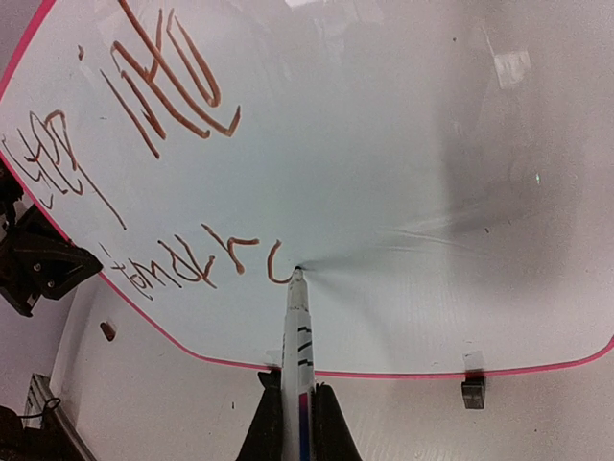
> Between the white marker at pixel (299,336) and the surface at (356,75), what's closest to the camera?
the surface at (356,75)
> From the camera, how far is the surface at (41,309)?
about 52 cm
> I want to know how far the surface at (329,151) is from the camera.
about 10 cm
